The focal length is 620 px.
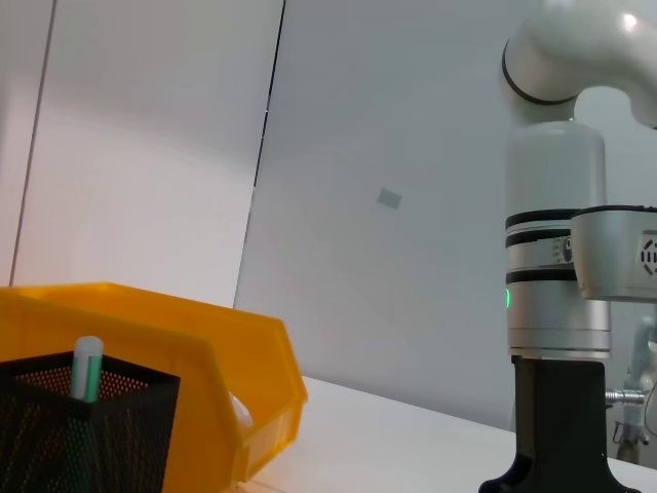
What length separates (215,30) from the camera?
0.751 metres

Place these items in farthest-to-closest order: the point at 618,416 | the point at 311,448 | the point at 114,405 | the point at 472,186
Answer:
1. the point at 618,416
2. the point at 472,186
3. the point at 311,448
4. the point at 114,405

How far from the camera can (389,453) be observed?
0.615 metres

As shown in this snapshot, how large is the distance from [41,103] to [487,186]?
1.774 feet

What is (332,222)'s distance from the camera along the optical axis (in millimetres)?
883

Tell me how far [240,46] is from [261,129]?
13.0cm

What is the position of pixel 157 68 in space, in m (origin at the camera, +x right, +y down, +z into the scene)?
(-0.173, -0.191, 0.665)

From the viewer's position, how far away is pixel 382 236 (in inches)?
33.96

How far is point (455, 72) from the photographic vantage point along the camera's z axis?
83.6 centimetres

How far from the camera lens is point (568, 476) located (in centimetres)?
38.1

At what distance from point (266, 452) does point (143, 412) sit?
0.524 ft

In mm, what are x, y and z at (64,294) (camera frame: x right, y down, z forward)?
(-219, 38, 537)

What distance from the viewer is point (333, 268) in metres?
0.882

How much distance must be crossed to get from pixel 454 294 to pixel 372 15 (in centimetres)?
39.8

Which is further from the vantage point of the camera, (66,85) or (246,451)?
(66,85)

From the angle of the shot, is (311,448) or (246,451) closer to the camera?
(246,451)

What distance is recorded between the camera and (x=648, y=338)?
2117 mm

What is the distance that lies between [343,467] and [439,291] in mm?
345

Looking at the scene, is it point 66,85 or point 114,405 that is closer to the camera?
point 114,405

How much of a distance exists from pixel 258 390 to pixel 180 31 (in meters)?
0.404

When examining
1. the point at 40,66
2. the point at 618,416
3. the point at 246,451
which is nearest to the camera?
the point at 246,451

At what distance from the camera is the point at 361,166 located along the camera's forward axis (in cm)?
87.2

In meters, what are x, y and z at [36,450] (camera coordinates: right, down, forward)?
(-0.135, 0.095, 0.299)
